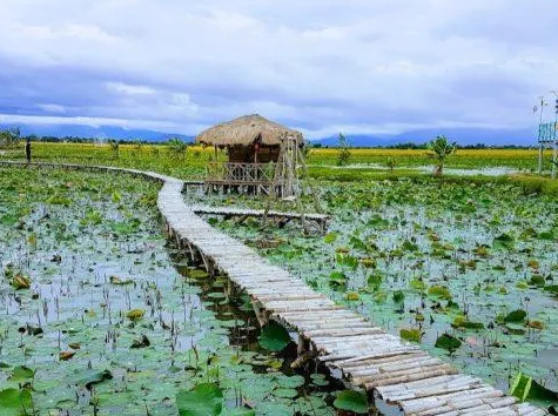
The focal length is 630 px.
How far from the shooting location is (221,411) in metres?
3.42

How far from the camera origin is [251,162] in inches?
704

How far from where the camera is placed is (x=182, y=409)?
3170 mm

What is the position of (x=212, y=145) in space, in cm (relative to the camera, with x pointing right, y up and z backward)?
(-186, 175, -1787)

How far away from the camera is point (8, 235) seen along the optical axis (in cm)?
966

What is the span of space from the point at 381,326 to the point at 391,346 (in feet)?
4.32

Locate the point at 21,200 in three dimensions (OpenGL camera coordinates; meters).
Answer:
(-5.68, 0.16, -14.36)

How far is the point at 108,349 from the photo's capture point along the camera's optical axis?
4690mm

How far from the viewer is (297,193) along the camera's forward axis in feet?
34.5

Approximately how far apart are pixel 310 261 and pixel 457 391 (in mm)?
4739

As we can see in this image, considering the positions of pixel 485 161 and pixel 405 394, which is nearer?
pixel 405 394

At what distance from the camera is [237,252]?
7.50 m

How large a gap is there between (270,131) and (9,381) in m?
12.9

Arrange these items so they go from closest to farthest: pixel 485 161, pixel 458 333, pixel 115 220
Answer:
pixel 458 333 → pixel 115 220 → pixel 485 161

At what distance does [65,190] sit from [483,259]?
1199cm

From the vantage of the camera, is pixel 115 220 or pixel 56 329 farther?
pixel 115 220

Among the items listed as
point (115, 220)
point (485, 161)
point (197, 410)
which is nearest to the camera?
point (197, 410)

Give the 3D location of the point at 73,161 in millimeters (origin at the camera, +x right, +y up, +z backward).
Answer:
(-10403, 2336, -32845)

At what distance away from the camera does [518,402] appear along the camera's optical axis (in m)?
3.16

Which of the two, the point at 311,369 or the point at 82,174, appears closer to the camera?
the point at 311,369

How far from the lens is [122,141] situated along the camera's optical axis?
204ft

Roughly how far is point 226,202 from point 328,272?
804cm

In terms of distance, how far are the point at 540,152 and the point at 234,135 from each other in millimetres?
12390
